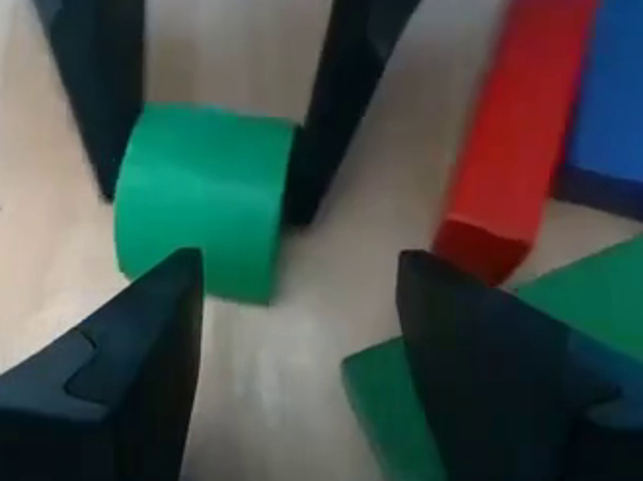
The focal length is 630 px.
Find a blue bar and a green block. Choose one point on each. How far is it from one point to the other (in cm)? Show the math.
Blue bar: pixel (638, 158), depth ≈ 11.3 cm
Green block: pixel (201, 182), depth ≈ 11.4 cm
Difference across the image ≈ 7.9 cm
Depth difference = 11.4 - 11.3 = 0.1 cm
Total distance = √(difference across the image² + depth difference²) = √(7.9² + 0.1²) = 7.9 cm
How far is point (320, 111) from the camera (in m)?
0.11
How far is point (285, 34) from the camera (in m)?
0.15
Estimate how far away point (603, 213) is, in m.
0.12
